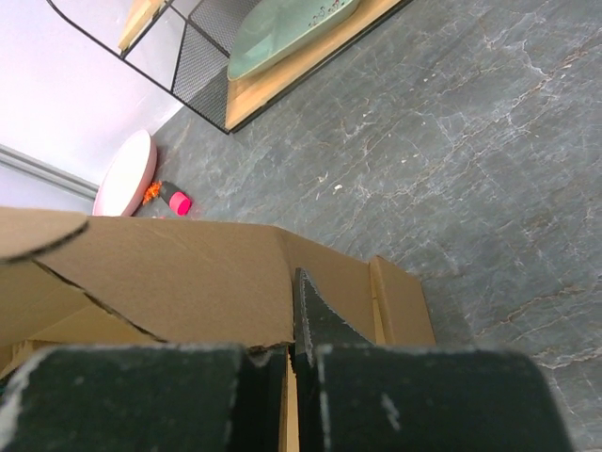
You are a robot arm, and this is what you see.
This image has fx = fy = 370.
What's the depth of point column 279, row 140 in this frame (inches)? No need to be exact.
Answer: 17
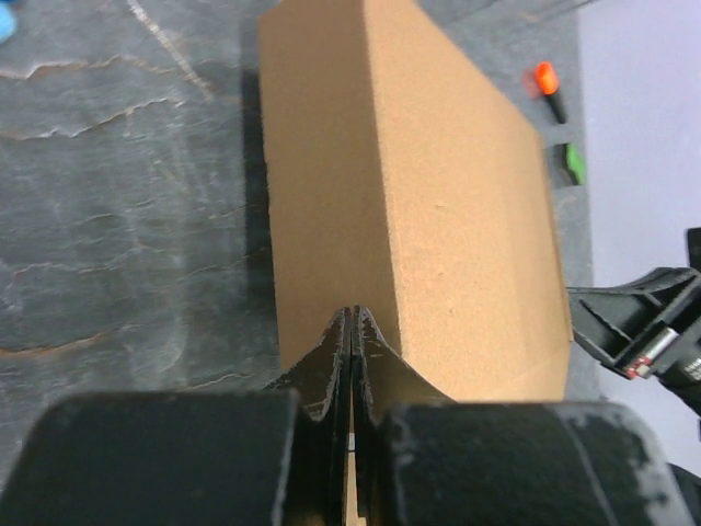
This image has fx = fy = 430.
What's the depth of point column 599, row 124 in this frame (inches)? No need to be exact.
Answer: 29
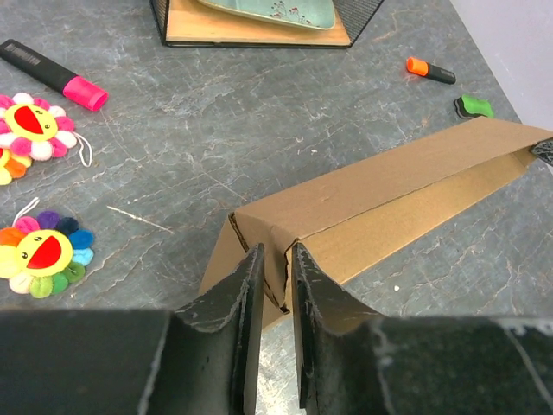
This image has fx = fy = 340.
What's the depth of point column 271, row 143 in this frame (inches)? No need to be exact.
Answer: 17
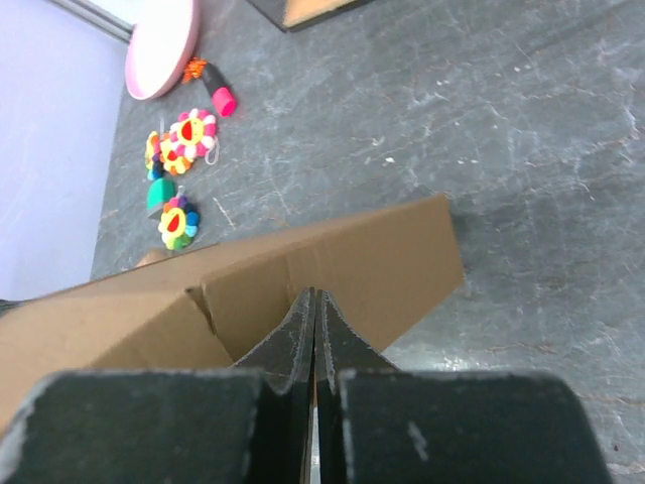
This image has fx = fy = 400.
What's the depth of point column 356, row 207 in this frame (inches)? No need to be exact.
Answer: 14
